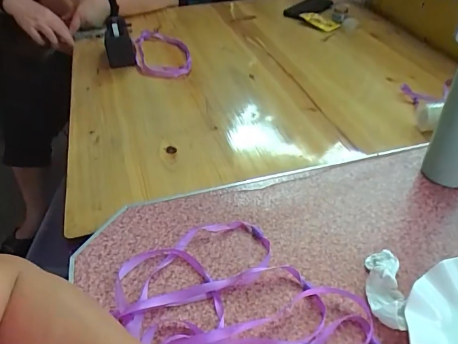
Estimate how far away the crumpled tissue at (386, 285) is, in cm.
40.5
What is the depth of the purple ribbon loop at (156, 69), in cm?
99.3
